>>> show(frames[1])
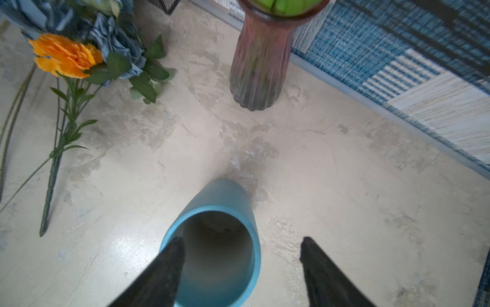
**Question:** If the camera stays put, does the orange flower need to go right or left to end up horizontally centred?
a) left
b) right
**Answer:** b)

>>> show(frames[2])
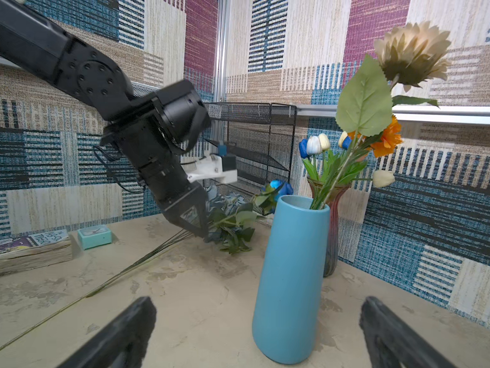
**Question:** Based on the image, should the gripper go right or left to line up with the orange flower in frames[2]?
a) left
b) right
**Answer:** b)

